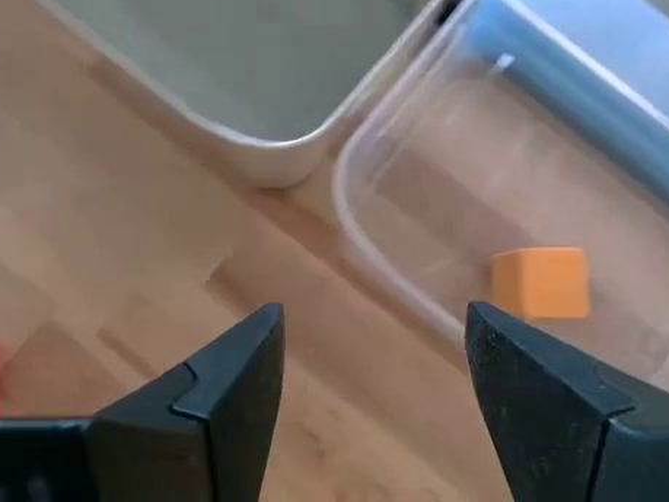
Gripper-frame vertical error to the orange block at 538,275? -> 0.029 meters down.
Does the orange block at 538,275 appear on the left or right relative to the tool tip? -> Right.
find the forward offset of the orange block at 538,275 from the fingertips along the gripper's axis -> About 0.088 meters.
